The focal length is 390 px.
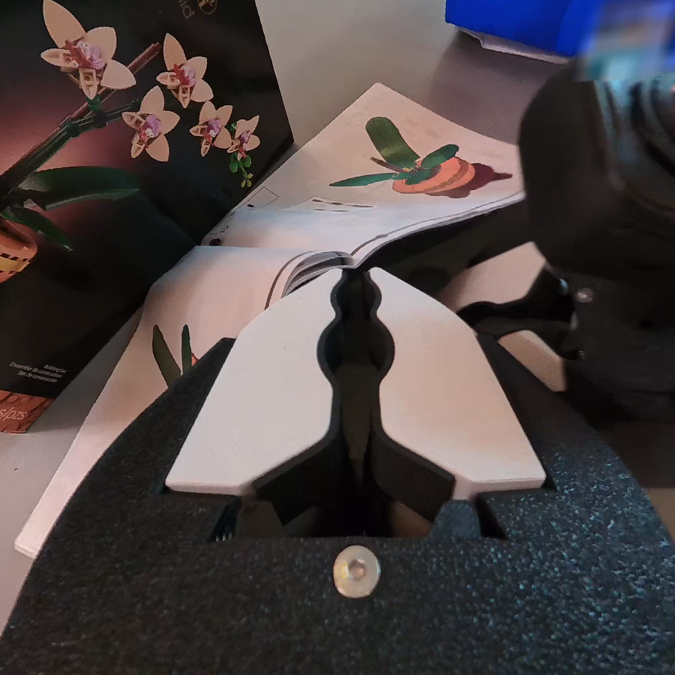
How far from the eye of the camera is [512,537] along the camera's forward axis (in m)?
0.058

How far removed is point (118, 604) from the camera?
0.052 m

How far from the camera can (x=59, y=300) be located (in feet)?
0.698

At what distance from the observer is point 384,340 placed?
9.7 cm

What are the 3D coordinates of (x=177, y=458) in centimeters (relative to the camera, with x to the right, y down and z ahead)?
(-2.7, 2.0, 7.2)

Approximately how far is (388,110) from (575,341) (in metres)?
0.240

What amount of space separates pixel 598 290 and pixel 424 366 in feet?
0.302

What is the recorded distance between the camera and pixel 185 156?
21.9 cm

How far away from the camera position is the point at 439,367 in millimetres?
86

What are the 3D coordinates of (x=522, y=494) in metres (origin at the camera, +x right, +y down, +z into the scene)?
(0.030, 0.024, 0.064)

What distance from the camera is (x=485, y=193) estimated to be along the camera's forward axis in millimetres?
258

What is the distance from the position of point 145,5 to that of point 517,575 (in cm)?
22.6

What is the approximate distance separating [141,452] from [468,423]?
0.059 meters

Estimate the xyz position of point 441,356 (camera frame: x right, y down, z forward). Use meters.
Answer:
(0.024, 0.004, 0.089)

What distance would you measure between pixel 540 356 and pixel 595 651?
0.123 metres

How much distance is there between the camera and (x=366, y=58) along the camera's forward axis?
12.24 inches

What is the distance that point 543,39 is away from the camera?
266 mm
